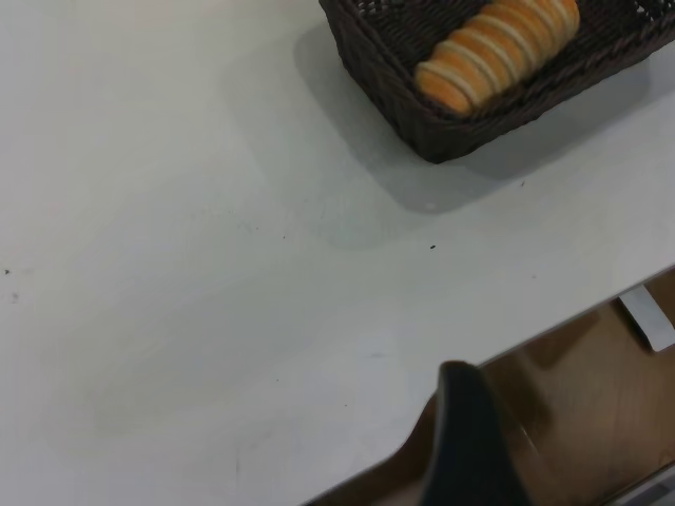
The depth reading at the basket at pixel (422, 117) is 395 mm.
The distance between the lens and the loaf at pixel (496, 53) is 452 mm.
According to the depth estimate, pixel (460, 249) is 463 mm from the camera.
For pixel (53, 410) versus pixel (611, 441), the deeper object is pixel (611, 441).
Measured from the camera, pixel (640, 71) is 527 mm away.
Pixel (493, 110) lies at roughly 400 mm from the camera.
